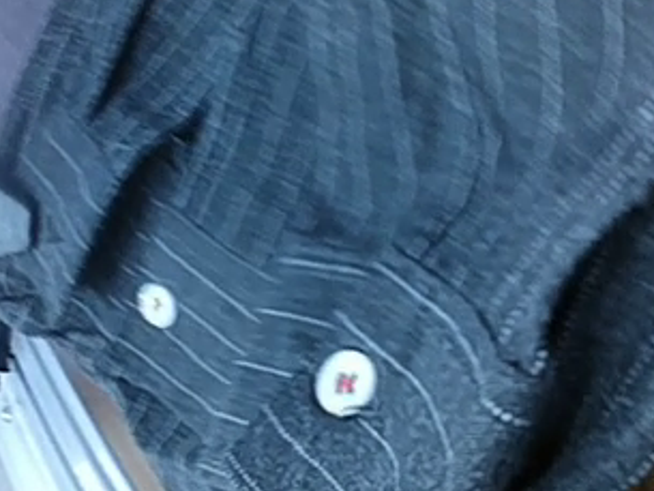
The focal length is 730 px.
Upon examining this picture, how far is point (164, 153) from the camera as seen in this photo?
0.212 metres

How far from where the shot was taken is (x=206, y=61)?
0.200 m

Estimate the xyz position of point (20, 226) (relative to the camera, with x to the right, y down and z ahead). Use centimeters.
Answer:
(-9.2, -0.6, 20.4)

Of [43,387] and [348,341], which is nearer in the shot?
[348,341]

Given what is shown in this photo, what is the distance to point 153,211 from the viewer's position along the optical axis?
0.214 m

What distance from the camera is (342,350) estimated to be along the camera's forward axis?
0.143 m

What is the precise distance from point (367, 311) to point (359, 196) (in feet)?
0.086

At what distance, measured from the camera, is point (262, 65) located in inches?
7.08

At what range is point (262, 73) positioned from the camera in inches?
7.07

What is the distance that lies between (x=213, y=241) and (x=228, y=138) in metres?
0.027

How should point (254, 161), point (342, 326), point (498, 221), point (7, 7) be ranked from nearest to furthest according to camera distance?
point (498, 221), point (342, 326), point (254, 161), point (7, 7)

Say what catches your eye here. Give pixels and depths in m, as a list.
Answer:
- pinstriped shirt (550, 54): 0.117 m

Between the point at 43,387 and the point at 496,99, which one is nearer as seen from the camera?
the point at 496,99

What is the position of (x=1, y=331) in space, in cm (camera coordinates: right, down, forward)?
(-19.8, 5.2, 41.0)

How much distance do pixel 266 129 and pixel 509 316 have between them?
0.088 metres

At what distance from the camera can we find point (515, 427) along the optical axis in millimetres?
104

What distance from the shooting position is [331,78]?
6.26 inches

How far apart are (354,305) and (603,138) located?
0.060 metres
